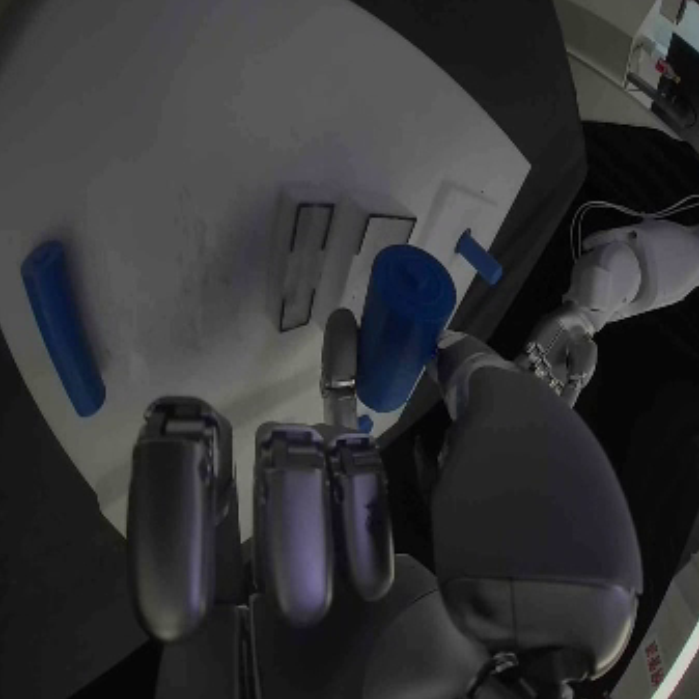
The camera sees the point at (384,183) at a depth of 14.4 cm.
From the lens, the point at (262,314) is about 14.1 cm away.
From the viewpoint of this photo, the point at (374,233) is 13.6 cm away.
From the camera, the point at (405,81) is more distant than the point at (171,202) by 3.0 cm.
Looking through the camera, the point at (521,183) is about 25.6 cm away.
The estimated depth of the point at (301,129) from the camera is 10.0 cm.
